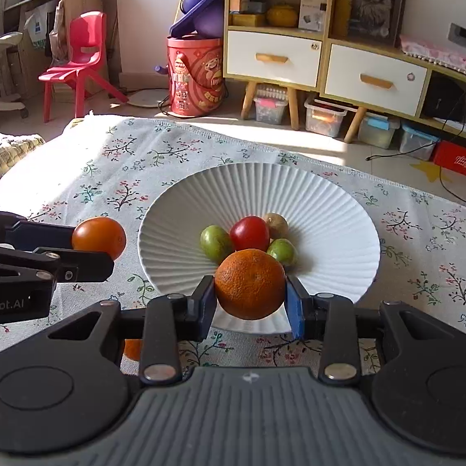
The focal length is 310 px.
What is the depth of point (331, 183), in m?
0.322
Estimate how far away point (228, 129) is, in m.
1.214
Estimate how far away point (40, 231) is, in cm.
15.9
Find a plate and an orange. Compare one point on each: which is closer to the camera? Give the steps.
Plate: pixel (333, 233), depth ~ 28.8 cm
Orange: pixel (250, 281), depth ~ 12.5 cm
Depths: 12.5 < 28.8
Answer: orange
